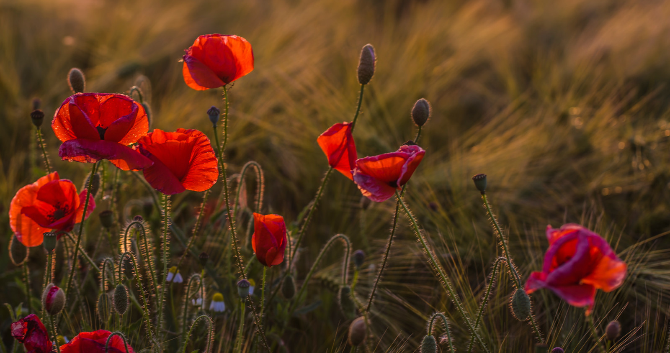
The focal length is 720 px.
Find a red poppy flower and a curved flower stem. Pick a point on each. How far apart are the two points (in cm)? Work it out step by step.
Red poppy flower: at (578, 265), depth ≈ 40.4 cm
Curved flower stem: at (510, 261), depth ≈ 47.8 cm
Offset across the image ≈ 2.1 cm
Depth offset = 47.8 − 40.4 = 7.4 cm
Straight-line distance = √(offset across the image² + depth offset²) = √(2.1² + 7.4²) = 7.7 cm
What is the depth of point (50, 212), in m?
0.534
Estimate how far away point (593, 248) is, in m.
0.417
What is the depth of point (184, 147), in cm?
48.7
